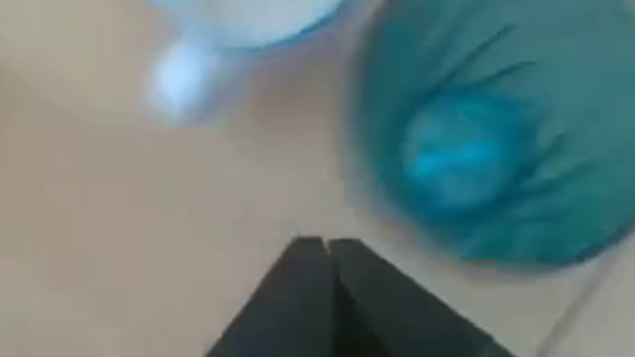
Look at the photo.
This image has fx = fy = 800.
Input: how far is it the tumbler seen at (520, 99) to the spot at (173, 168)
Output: Roughly 17.0 centimetres in a straight line.
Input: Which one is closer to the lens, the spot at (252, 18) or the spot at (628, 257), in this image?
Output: The spot at (252, 18) is closer to the camera.
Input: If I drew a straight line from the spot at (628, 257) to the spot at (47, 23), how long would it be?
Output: I'd say 31.8 centimetres.
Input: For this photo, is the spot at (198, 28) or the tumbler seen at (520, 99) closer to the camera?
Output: The spot at (198, 28) is nearer.
